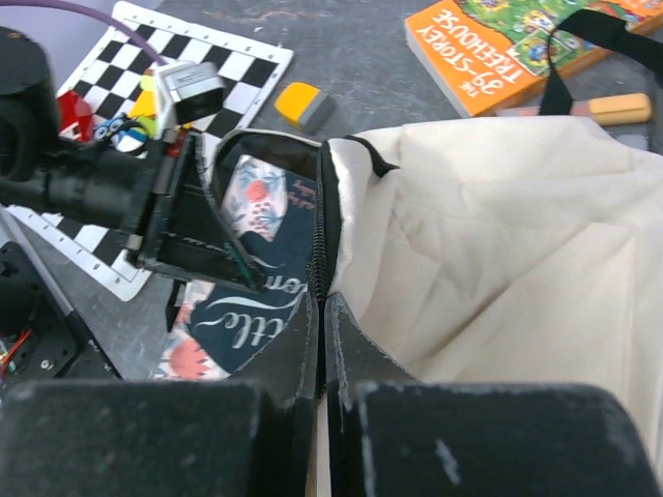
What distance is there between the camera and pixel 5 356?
480mm

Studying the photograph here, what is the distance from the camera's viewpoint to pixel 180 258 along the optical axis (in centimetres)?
30.8

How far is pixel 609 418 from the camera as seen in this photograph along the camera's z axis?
3.3 centimetres

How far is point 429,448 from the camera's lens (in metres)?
0.032

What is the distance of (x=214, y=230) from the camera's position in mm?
317

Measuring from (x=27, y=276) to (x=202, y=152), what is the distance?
0.332 m

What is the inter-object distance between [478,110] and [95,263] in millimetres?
429

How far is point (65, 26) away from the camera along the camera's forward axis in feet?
2.047

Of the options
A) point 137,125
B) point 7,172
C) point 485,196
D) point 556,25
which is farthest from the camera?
point 137,125

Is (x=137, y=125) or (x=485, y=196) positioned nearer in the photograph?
(x=485, y=196)

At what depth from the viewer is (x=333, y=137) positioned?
45.9 cm

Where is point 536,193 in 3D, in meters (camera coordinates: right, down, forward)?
(0.149, -0.040, 0.327)

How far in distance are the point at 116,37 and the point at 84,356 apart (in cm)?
45.2

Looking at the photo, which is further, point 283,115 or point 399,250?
point 283,115

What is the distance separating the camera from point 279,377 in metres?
0.079

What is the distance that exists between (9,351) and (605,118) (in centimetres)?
61.1

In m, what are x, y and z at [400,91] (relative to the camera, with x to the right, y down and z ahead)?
(0.070, -0.159, 0.454)
